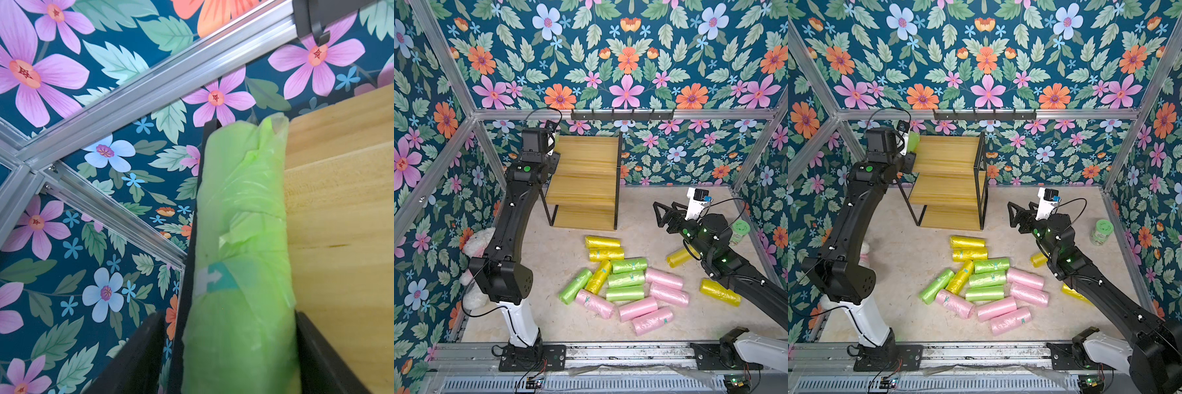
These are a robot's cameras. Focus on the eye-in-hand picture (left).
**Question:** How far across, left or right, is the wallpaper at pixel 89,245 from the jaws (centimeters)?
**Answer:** 25.9 cm left

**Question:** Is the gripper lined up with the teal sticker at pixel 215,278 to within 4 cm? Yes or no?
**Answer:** yes

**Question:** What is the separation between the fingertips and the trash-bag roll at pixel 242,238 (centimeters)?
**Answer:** 3.5 cm

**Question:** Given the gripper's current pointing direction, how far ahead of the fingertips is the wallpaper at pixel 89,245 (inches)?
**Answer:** 10.4 in

